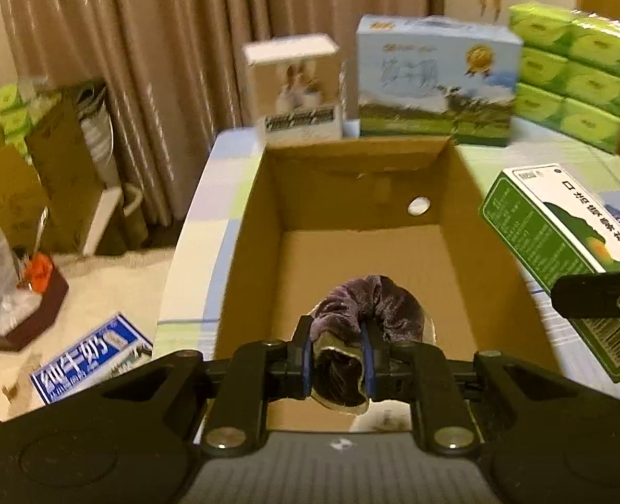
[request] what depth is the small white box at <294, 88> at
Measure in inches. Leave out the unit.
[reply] 21.3
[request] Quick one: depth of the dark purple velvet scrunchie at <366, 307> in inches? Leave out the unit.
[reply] 5.7
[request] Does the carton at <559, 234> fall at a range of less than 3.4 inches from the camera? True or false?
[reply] false
